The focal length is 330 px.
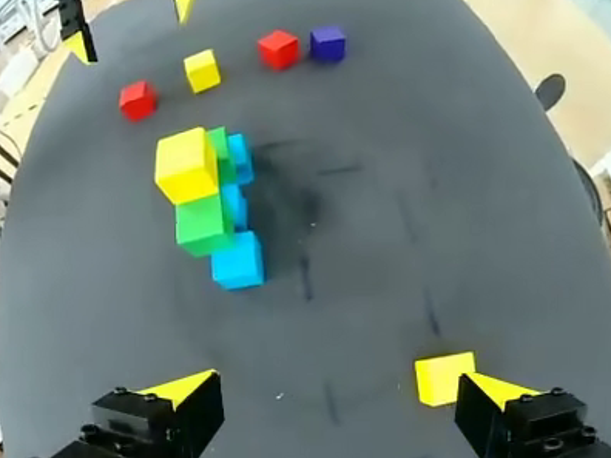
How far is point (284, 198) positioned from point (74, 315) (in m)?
0.218

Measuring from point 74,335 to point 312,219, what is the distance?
0.235m

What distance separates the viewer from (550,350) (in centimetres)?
19.4

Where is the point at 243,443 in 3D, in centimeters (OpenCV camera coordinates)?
(-4.9, 14.7, 18.9)

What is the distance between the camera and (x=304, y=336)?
21.6 centimetres

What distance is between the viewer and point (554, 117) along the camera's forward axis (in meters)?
1.212

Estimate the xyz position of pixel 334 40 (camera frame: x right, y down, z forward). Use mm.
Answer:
(23, -198, 299)

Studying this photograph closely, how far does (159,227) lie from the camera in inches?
10.14

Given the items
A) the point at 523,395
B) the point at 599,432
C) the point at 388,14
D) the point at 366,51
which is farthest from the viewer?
the point at 388,14

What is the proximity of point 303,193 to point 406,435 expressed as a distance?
19.9cm

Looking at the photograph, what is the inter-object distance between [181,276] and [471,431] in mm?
221

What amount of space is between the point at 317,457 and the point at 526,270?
22.0cm

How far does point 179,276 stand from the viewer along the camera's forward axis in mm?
240

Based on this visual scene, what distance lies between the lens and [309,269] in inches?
9.26

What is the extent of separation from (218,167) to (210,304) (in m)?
0.098

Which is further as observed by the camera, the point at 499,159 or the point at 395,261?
the point at 499,159

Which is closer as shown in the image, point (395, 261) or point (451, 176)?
point (395, 261)

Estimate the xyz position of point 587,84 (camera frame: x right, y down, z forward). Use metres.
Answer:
(1.469, -0.860, 1.140)

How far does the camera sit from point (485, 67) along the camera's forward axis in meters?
0.323

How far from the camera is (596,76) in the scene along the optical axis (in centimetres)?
107.0

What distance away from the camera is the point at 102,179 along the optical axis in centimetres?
28.5

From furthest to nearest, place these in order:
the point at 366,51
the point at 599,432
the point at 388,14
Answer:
the point at 388,14 > the point at 366,51 > the point at 599,432

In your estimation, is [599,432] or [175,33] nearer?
[599,432]
